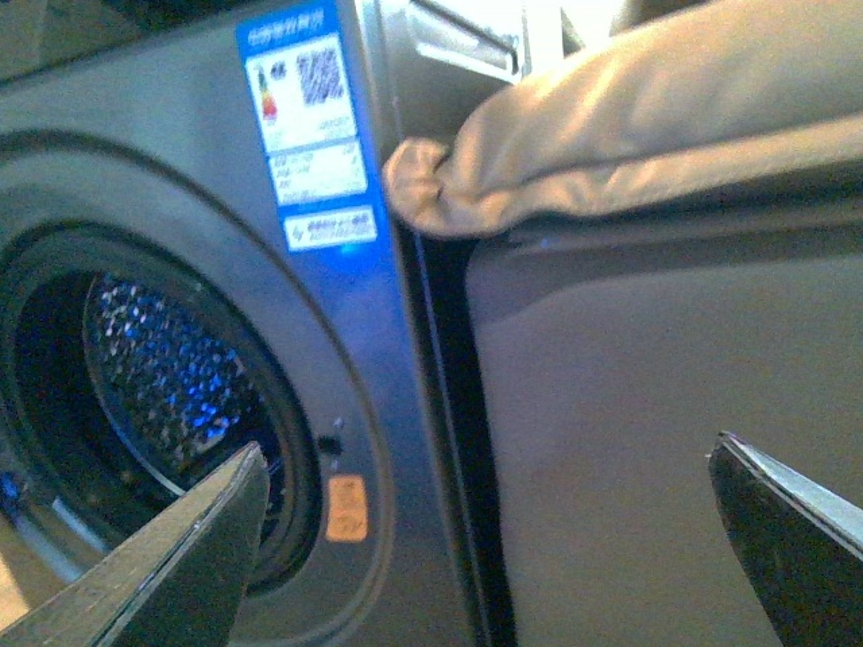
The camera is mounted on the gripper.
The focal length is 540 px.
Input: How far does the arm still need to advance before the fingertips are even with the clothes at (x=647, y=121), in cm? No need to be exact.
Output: Approx. 20 cm.
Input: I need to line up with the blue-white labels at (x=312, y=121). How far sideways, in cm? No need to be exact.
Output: 8 cm to the left.
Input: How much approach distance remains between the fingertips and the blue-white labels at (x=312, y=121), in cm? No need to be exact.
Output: Approx. 24 cm.
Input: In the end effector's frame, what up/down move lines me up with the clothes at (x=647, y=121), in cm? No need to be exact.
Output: 3 cm up.
